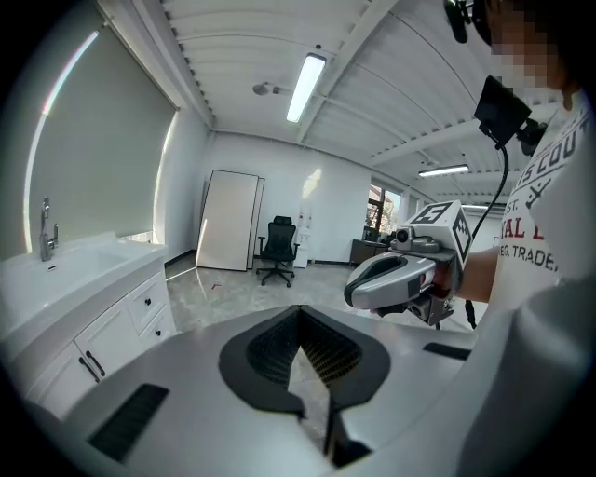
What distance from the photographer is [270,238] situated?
269.3cm

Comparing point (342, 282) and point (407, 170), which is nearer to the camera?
point (342, 282)

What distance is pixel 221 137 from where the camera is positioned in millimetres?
2621

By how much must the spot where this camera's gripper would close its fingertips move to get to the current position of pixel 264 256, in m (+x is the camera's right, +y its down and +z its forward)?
(-0.543, 0.238, 2.055)

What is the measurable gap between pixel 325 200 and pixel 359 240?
1369 mm

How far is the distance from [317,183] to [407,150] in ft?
7.080

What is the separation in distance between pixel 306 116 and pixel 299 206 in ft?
6.126

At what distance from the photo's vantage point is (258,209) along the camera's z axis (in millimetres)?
2746

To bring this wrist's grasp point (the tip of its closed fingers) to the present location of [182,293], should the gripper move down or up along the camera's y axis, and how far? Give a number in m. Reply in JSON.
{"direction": "down", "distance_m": 0.645}

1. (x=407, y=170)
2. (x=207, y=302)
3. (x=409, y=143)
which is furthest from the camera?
(x=407, y=170)

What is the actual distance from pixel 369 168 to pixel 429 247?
14.378 feet

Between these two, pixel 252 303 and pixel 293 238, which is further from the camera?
pixel 293 238

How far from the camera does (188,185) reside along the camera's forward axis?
2.321 metres

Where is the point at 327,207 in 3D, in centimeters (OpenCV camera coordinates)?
(70.0, -76.3, 337.6)

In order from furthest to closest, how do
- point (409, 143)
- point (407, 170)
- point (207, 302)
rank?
point (407, 170), point (409, 143), point (207, 302)

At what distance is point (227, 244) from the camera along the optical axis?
240.1cm

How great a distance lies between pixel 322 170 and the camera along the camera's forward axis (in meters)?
3.247

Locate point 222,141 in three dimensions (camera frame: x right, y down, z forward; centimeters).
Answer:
(-178.2, -225.8, 264.3)

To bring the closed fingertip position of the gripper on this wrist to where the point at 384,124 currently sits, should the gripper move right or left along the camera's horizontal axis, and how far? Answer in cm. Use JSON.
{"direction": "right", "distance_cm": 151.1}

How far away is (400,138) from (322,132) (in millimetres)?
1660

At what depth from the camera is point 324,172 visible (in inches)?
128.44

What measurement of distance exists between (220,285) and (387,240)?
14.779 ft

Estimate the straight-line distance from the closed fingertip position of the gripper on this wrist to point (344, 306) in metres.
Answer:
2.036

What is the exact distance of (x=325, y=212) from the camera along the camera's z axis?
3.385 meters

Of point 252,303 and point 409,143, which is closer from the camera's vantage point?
point 252,303

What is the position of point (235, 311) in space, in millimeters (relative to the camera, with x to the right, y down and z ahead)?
(-709, 819, 1382)

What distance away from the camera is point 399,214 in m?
4.280
